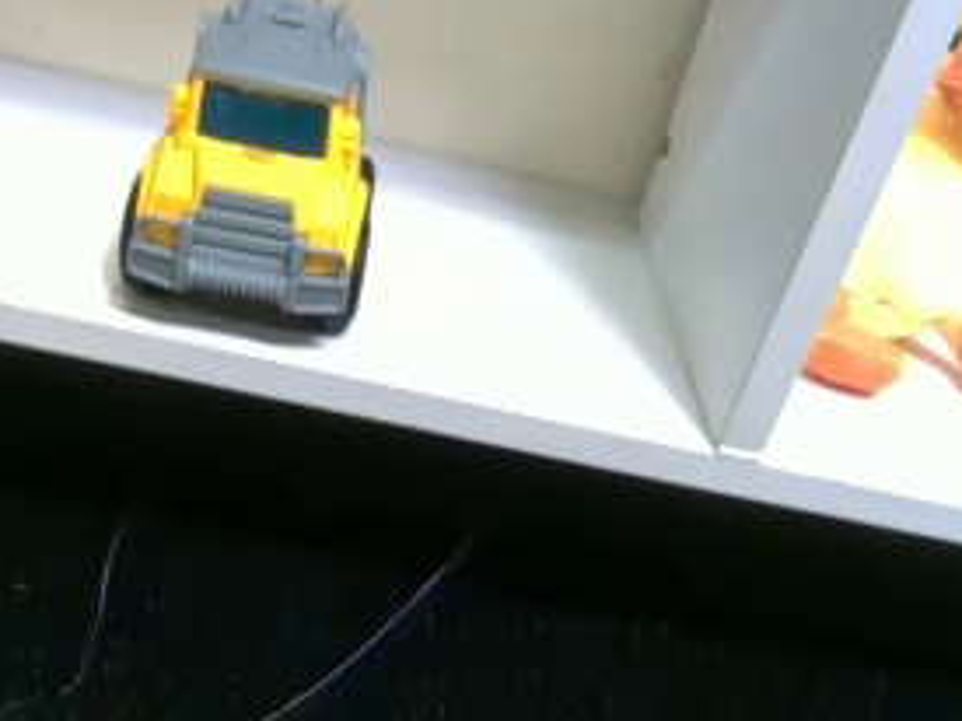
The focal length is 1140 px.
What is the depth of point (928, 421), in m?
0.337
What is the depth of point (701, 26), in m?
0.412
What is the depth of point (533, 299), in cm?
35.6
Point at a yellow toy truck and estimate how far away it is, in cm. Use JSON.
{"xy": [253, 194], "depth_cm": 27.5}
